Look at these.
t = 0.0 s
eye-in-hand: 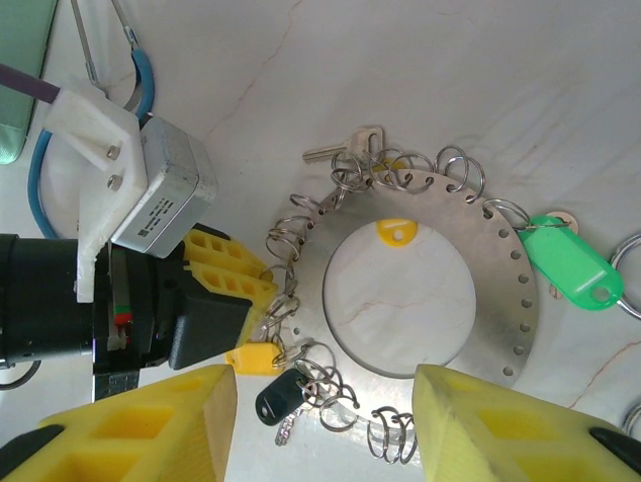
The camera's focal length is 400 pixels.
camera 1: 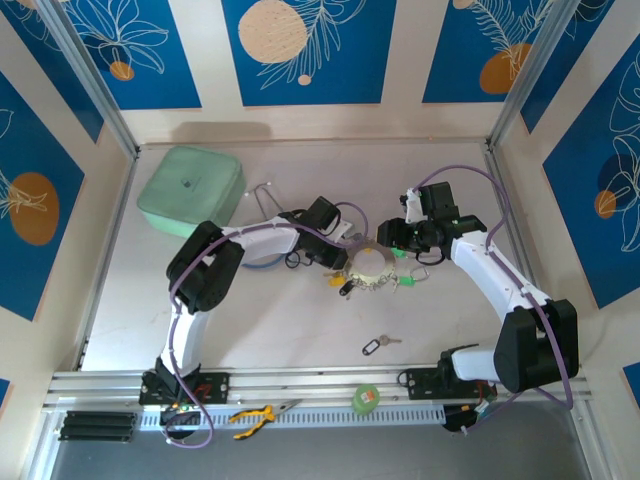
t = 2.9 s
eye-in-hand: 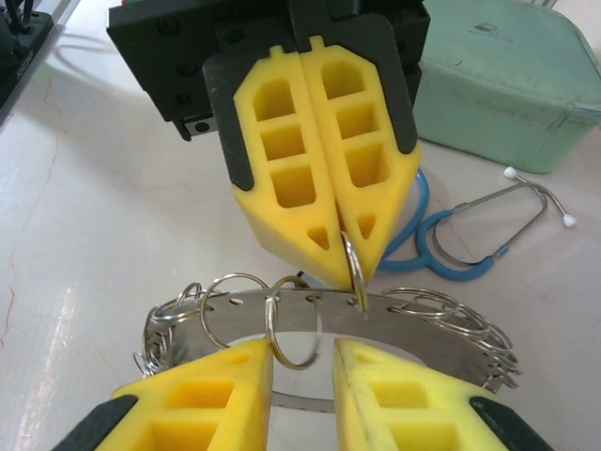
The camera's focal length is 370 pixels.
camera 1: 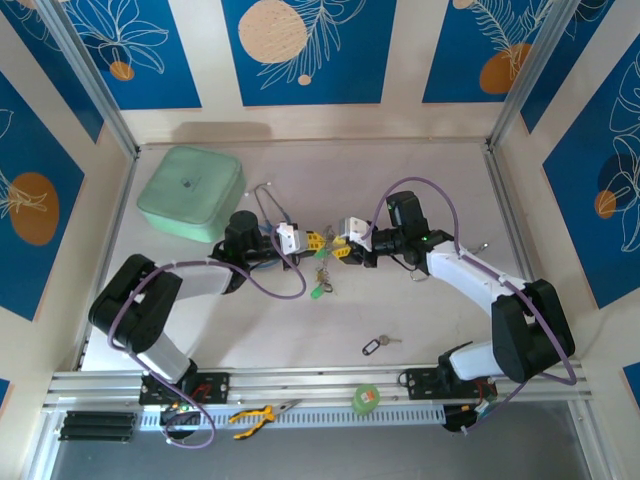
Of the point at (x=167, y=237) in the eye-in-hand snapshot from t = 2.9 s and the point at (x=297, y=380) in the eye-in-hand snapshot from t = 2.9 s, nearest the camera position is the point at (x=297, y=380) in the eye-in-hand snapshot from t = 2.9 s.
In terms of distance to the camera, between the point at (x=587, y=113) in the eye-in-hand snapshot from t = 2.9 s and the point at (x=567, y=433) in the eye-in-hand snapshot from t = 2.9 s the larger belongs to the point at (x=587, y=113) in the eye-in-hand snapshot from t = 2.9 s.
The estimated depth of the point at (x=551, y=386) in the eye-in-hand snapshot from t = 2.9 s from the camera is 27 centimeters.
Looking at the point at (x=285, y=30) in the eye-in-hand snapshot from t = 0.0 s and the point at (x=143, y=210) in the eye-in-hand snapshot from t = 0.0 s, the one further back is the point at (x=285, y=30) in the eye-in-hand snapshot from t = 0.0 s.
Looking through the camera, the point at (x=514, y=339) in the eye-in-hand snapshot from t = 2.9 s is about 29 centimeters away.
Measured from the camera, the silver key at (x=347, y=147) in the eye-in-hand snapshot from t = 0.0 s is 23 centimeters away.
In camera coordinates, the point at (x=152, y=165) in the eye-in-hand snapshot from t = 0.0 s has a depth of 14 centimeters.
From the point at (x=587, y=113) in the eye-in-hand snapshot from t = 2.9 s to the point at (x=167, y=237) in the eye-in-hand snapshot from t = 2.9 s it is 40 centimeters.
